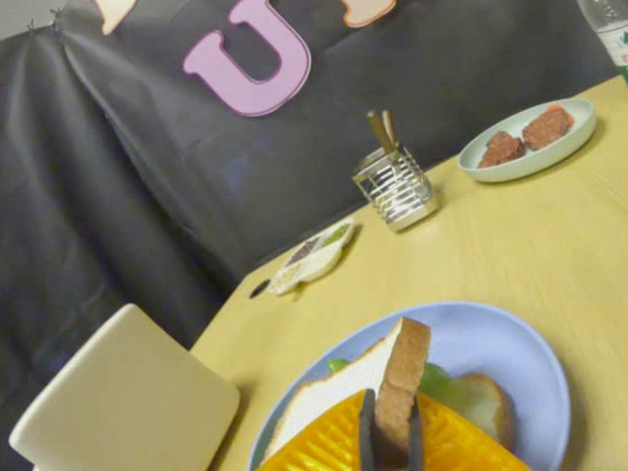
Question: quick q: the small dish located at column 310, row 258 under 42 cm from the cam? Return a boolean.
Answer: False

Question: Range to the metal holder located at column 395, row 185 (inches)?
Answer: 18.1

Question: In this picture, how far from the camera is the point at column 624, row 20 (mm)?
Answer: 220

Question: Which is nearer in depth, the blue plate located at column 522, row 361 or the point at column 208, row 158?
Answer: blue plate located at column 522, row 361

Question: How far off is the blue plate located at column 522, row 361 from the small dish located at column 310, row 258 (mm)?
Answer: 428

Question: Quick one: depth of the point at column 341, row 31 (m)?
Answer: 0.666

